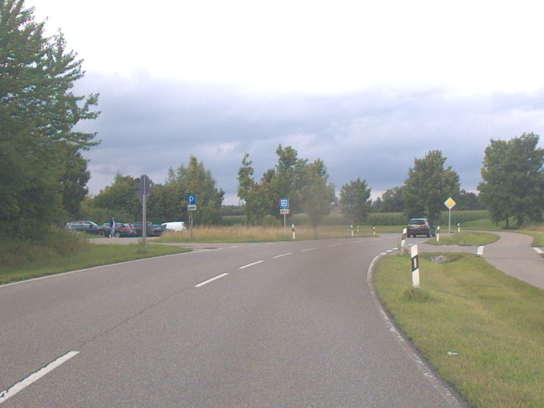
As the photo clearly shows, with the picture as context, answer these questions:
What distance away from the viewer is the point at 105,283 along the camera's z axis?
632 inches

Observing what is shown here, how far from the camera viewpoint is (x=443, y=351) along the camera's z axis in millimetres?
8541

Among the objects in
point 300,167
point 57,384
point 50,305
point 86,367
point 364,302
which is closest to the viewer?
point 57,384

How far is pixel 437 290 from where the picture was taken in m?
16.0

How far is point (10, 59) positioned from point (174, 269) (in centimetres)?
902

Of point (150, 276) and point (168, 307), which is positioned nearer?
point (168, 307)

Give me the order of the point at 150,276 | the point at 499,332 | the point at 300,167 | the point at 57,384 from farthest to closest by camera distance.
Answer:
the point at 300,167 → the point at 150,276 → the point at 499,332 → the point at 57,384

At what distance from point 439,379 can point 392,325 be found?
3745 mm

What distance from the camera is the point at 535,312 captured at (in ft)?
43.1

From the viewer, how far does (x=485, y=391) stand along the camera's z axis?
6.56 meters

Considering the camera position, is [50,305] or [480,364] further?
[50,305]

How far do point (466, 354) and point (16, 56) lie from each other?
1983 centimetres

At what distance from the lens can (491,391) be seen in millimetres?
6568

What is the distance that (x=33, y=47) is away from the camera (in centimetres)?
2468

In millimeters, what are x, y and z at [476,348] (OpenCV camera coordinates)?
(2354, 1592, 8691)

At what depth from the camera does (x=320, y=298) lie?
559 inches

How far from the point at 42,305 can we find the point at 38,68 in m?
14.0

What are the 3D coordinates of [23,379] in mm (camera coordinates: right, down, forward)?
(-2288, 1536, 6761)

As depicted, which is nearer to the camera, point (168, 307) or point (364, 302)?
point (168, 307)

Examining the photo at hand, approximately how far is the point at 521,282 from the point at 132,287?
960 centimetres

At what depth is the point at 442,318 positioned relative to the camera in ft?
37.5

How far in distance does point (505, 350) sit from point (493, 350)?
0.63 feet

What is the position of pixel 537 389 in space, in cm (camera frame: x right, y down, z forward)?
(237, 158, 675)
